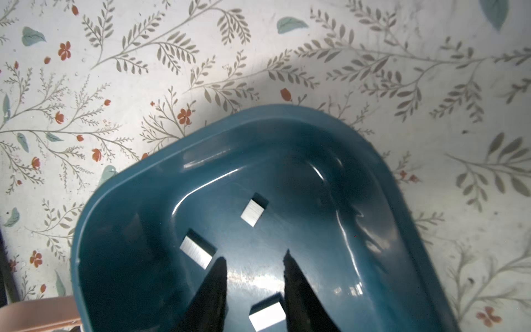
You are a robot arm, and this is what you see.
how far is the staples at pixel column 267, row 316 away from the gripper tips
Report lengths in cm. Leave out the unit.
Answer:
7
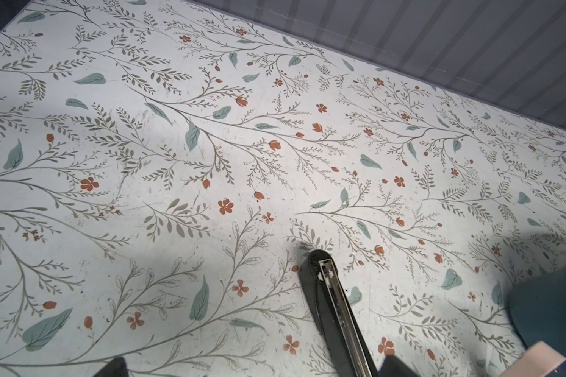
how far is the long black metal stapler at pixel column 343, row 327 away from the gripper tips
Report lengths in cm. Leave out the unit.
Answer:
14
